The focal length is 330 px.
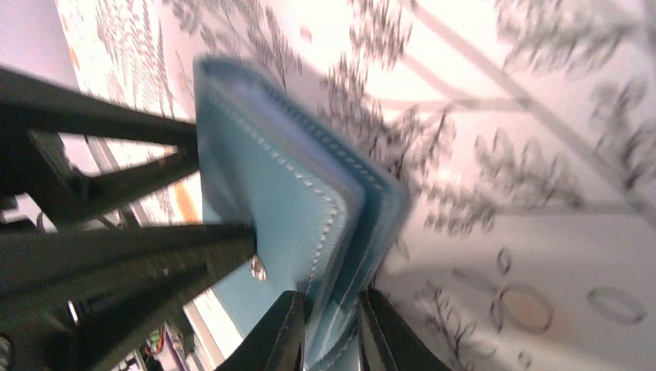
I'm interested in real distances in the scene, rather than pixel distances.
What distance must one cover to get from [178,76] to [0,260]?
0.11 m

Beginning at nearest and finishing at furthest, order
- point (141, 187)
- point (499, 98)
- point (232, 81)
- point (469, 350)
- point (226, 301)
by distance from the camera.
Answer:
point (499, 98), point (469, 350), point (232, 81), point (141, 187), point (226, 301)

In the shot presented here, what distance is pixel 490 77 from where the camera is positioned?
5.4 cm

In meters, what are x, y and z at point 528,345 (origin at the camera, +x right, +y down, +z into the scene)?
(0.038, 0.030, 0.063)

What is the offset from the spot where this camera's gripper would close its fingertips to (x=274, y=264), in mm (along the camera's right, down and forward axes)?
(-19, -10, 8)

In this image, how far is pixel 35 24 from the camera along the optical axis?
1.361ft

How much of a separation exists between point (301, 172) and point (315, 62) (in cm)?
2.9

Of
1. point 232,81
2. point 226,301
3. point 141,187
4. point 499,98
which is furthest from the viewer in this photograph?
point 226,301

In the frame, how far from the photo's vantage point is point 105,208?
135 millimetres

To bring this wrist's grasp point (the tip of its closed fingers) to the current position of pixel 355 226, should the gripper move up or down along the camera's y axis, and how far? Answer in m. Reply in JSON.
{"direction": "up", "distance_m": 0.025}

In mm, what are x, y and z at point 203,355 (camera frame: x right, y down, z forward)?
(-123, 164, 323)

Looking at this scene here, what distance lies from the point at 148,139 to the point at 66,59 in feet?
1.57

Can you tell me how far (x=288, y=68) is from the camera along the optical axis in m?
0.09

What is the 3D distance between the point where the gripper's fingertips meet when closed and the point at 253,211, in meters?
0.04

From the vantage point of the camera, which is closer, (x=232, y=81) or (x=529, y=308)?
(x=529, y=308)

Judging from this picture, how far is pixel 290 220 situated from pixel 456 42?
56 mm

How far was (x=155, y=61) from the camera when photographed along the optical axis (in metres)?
0.18

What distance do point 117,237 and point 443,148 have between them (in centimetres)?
7.9

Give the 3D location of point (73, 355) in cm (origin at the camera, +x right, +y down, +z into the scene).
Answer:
(-7.5, 4.9, 9.6)

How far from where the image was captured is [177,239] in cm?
9.0

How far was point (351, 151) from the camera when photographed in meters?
0.08

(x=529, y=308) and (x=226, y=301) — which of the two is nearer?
(x=529, y=308)

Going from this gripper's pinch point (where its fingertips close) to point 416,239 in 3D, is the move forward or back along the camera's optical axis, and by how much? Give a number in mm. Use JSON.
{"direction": "back", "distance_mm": 19}

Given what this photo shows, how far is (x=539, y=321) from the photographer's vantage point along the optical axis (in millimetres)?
60

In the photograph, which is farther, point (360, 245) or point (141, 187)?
point (141, 187)

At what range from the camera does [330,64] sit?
0.262 ft

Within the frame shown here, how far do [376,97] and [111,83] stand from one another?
0.976ft
